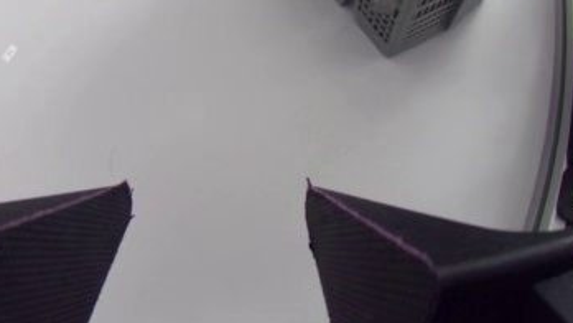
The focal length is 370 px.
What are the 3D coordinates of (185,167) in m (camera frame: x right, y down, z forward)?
(-0.075, 0.005, 0.271)

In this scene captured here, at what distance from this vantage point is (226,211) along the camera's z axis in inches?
10.33

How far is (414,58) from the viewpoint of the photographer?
28.8cm

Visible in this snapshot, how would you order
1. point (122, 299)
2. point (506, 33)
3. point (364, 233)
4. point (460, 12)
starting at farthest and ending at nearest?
point (506, 33), point (460, 12), point (122, 299), point (364, 233)

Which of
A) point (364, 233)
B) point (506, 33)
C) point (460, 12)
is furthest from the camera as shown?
point (506, 33)

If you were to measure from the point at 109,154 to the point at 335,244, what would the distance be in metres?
0.239

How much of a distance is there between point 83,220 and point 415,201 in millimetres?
230

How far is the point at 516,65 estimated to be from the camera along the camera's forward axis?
285 millimetres

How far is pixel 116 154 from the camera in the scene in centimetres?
27.4

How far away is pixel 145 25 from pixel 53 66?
102mm

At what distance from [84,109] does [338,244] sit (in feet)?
0.904

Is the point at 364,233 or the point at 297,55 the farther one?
the point at 297,55

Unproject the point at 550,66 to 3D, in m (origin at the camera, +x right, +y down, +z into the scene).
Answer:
(0.256, -0.075, 0.283)

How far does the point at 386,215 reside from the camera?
0.249ft

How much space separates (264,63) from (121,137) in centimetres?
13.0

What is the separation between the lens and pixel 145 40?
299 millimetres

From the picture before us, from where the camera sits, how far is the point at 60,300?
68 millimetres

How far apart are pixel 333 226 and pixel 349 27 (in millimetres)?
244

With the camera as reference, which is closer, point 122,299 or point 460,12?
point 122,299

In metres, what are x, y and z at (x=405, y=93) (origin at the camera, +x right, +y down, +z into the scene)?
(0.095, -0.051, 0.281)

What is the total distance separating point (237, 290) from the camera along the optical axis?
0.249 m

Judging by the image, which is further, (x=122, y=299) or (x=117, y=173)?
(x=117, y=173)

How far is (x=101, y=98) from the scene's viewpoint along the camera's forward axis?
0.940 feet
